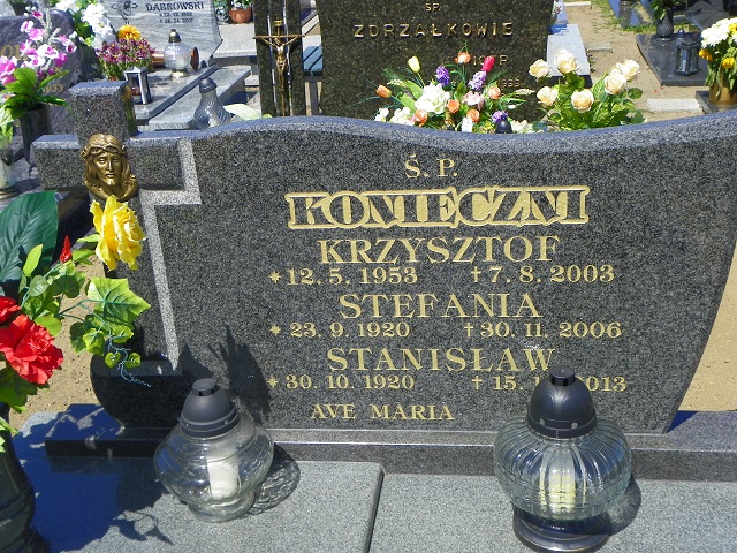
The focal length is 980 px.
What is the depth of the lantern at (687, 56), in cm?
535.0
